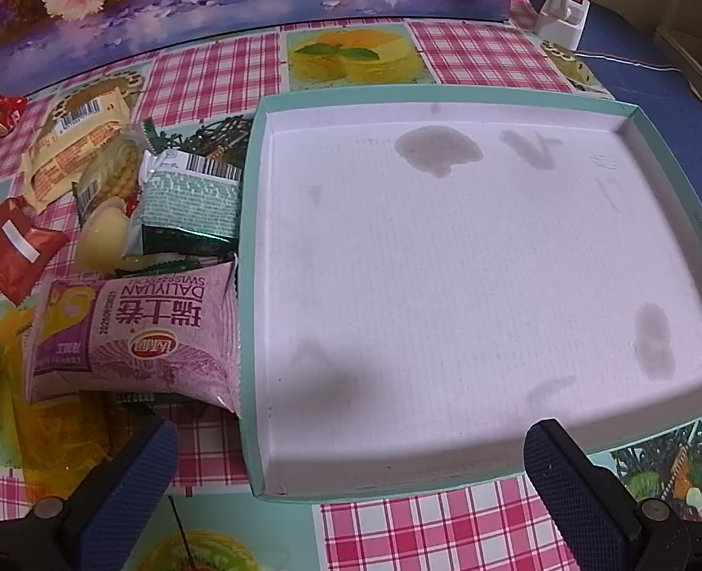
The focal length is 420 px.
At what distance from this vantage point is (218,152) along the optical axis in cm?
26.4

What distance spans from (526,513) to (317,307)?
144 mm

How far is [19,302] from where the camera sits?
0.696ft

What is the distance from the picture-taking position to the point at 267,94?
291 mm

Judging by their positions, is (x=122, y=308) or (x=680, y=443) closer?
(x=122, y=308)

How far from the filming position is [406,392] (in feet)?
0.613

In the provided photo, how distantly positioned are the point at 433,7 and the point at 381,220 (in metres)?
0.273

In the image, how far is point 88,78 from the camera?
331mm

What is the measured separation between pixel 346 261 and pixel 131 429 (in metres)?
0.140

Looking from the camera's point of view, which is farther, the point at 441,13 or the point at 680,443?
the point at 441,13

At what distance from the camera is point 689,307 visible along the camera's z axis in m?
0.203

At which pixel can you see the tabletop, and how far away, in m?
(443, 565), 0.149 m

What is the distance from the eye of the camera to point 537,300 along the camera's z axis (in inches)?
8.14

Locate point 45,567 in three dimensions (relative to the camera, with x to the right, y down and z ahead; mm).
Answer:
(-51, 46, 42)

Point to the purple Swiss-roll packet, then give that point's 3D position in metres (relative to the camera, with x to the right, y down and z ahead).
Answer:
(137, 341), at (-0.079, 0.020, 0.138)

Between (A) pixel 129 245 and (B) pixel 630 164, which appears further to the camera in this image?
(B) pixel 630 164

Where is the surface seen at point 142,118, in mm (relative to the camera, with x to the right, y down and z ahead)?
(-167, -136, 285)

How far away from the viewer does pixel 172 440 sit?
95 mm

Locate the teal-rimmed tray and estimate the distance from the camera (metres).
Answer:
(679, 199), 0.226 metres

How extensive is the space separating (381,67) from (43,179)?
275 mm
